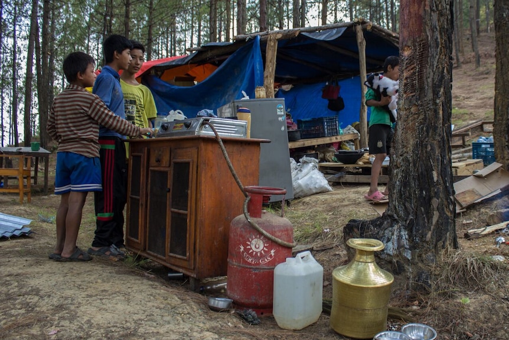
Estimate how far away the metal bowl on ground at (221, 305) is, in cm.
263.1
